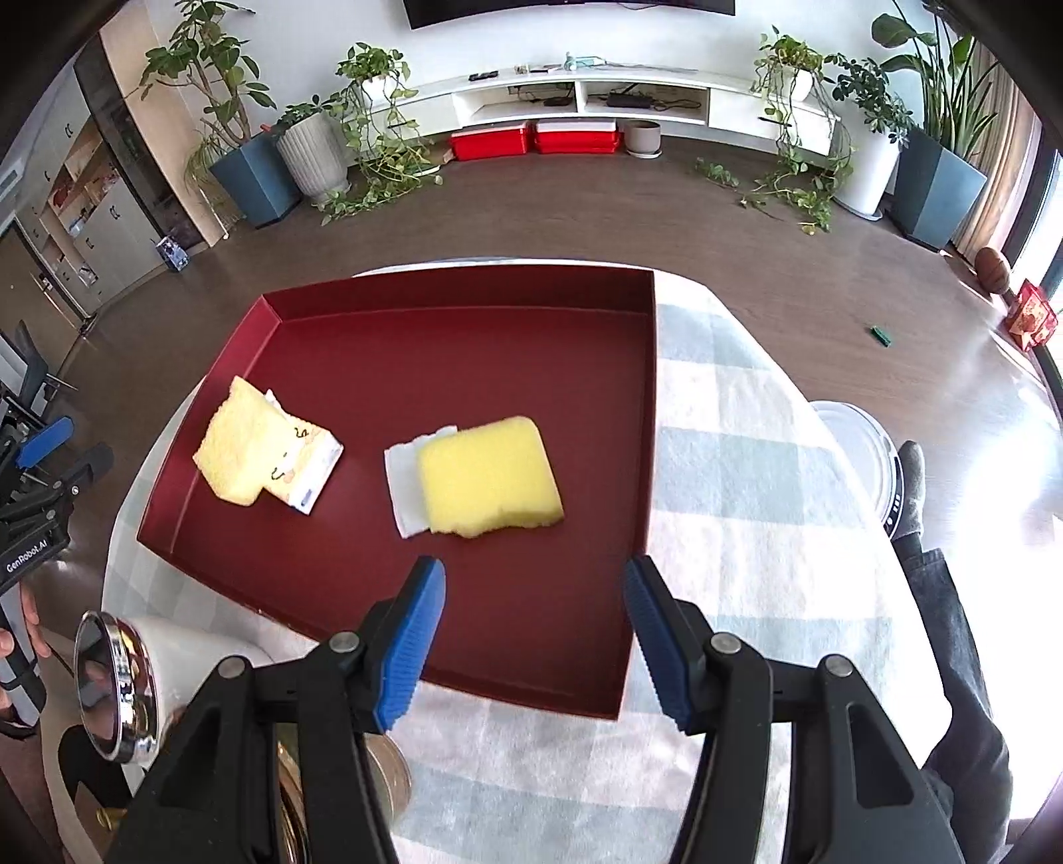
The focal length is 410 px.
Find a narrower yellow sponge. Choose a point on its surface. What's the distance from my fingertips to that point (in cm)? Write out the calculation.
Where the fingertips would meet: pixel (536, 573), depth ≈ 12.9 cm
Narrower yellow sponge: pixel (485, 478), depth ≈ 19.9 cm
Forward = object depth − fingertip depth = 19.9 − 12.9 = 7.0 cm
Right of the fingertips ≈ -2.4 cm
Down from the fingertips ≈ -2.8 cm
Distance = √(forward² + right² + down²) = √(7.0² + (-2.4)² + (-2.8)²) = 7.9 cm
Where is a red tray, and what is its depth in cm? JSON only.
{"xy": [389, 358], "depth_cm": 28.3}
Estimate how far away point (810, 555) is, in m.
0.18
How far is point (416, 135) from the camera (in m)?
1.22
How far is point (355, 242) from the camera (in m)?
1.26
